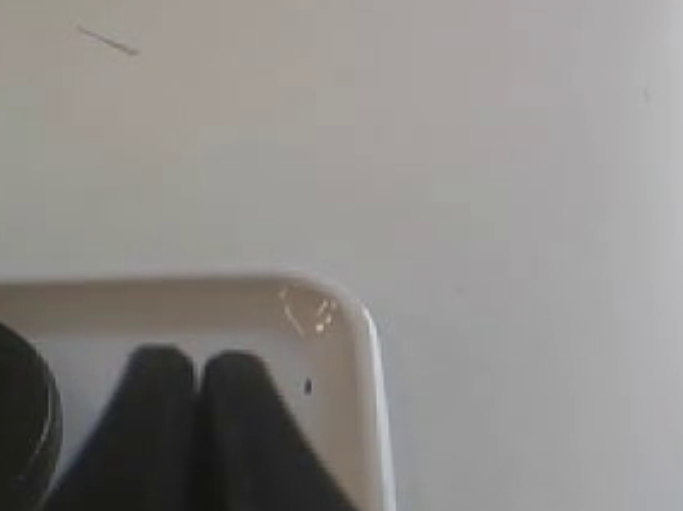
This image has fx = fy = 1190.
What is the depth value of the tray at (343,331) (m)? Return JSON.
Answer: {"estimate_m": 0.356}
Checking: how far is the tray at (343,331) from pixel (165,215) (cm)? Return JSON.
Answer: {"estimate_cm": 8.2}
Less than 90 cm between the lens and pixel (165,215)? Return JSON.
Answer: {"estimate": true}
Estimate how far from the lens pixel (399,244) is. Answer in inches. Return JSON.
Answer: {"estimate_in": 15.2}
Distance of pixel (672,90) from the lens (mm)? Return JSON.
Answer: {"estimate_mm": 445}
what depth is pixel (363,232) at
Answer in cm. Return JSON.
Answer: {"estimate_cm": 39.0}
